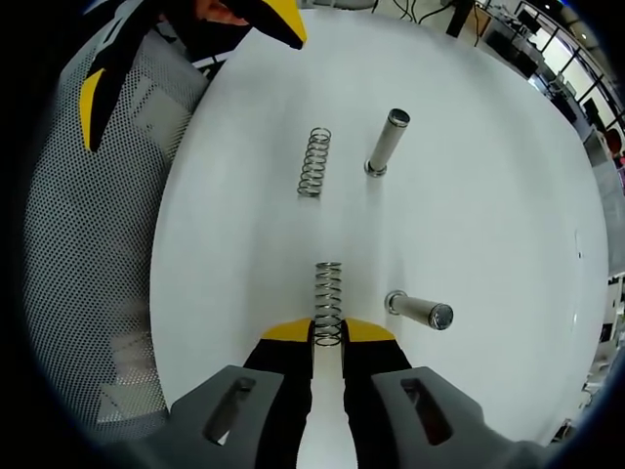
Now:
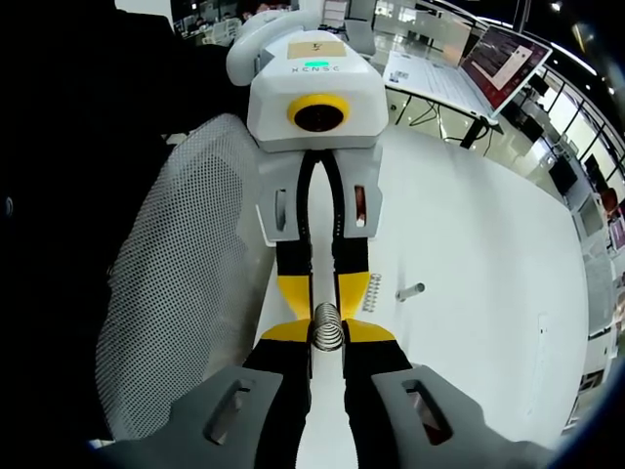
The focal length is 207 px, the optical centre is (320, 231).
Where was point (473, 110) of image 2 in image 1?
out of view
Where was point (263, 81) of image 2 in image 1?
out of view
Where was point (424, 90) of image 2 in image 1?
out of view
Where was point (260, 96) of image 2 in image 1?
out of view
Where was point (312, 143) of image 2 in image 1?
out of view
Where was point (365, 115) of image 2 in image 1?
out of view
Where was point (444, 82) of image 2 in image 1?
out of view
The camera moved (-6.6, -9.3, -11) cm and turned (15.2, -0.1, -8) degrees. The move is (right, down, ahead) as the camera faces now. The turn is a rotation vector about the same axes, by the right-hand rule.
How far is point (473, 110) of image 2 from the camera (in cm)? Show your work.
Match in image 1: out of view, so can't triangulate
Depth ≈ 27.7 cm
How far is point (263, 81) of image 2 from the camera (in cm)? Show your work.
Match in image 1: out of view, so can't triangulate
Depth ≈ 6.5 cm
